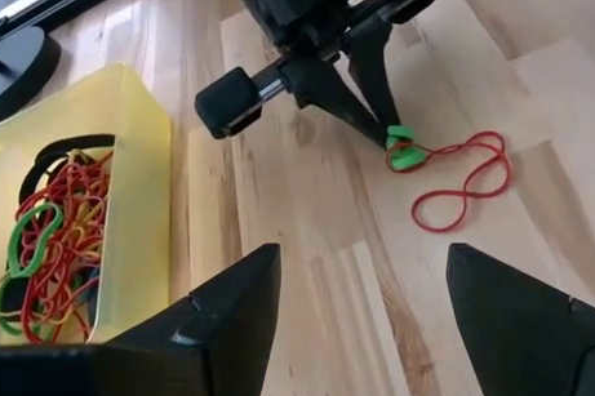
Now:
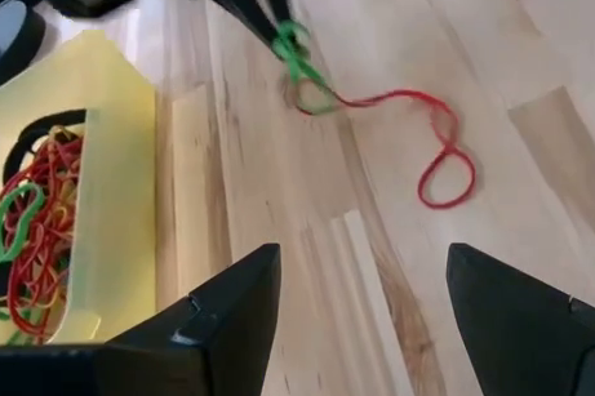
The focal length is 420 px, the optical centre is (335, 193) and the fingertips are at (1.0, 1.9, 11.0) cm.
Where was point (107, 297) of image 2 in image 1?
[128, 314]
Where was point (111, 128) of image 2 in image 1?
[134, 155]
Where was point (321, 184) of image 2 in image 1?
[331, 217]
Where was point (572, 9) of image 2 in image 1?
[556, 74]
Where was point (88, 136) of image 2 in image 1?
[116, 162]
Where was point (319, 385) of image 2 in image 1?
out of view
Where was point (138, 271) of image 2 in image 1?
[154, 291]
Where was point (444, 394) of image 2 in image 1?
out of view
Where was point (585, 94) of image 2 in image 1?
[567, 147]
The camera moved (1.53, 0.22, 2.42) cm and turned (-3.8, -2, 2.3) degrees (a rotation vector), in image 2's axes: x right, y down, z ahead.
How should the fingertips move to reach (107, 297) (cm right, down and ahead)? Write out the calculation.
Same point in image 1: (128, 314)
Lens distortion: small
Without the rotation = (128, 314) rotated by (3.8, 2, -2.3) degrees = (154, 290)
Parallax in x = 154 - 107 = 47 px
Pixels from centre = 154 - 335 = -181 px
Depth = (focal length · move right - pixels from centre · move ahead) / parallax = (420 · 1.53 - (-181) · 2.42) / 47 = (642.6 - (-438.02)) / 47 = 1080.62 / 47 = 23.0 cm
Right of the camera = (x - centre x) · depth / focal length = (107 - 335) · 23.0 / 420 = -12.5 cm
Down from the camera = (y - centre y) · depth / focal length = (297 - 193) · 23.0 / 420 = 5.7 cm
From the fingertips = (right, down, depth) - fingertips = (-12.5, 5.7, 23.0) - (1.0, 1.9, 11.0) = (-13.5, 3.8, 12.0) cm
Between the fingers? no
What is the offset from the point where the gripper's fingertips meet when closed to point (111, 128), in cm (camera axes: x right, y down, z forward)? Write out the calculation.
Same point in image 1: (134, 155)
Lens distortion: small
Without the rotation = (134, 155) rotated by (3.8, 2, -2.3) degrees = (148, 135)
Parallax in x = 148 - 111 = 37 px
Pixels from centre = 148 - 335 = -187 px
Depth = (focal length · move right - pixels from centre · move ahead) / parallax = (420 · 1.53 - (-187) · 2.42) / 37 = (642.6 - (-452.54)) / 37 = 1095.14 / 37 = 29.6 cm
Right of the camera ≈ -15.9 cm
Down from the camera ≈ -4.7 cm
From the fingertips = (right, down, depth) - fingertips = (-15.9, -4.7, 29.6) - (1.0, 1.9, 11.0) = (-16.9, -6.6, 18.6) cm
Between the fingers? no
